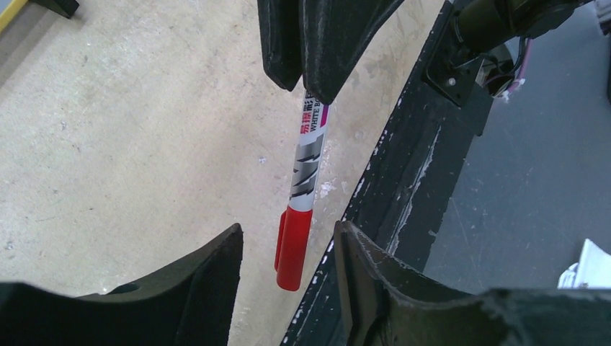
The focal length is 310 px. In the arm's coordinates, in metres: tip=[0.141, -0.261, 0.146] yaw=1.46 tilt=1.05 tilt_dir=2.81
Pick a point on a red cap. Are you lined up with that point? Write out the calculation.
Red cap: at (294, 249)
Spot straight below the gripper: (293, 226)
Error right in the image ≈ -0.006 m
Error up in the image ≈ -0.010 m
Image right, in the arm's axes = (cos(yaw), sin(yaw)) = (cos(1.46), sin(1.46)) = (0.111, 0.994)
Image up, in the arm's axes = (-sin(yaw), cos(yaw)) = (-0.994, 0.111)
Move = error right * image right + error up * image up = -0.006 * (0.111, 0.994) + (-0.010) * (-0.994, 0.111) = (0.009, -0.007) m
Target = tip + move = (0.141, -0.261) + (0.009, -0.007) = (0.150, -0.268) m
Distance to move = sqrt(0.009^2 + (-0.007)^2) = 0.011 m
Lined up (within 0.02 m)? 0.011 < 0.02, so yes
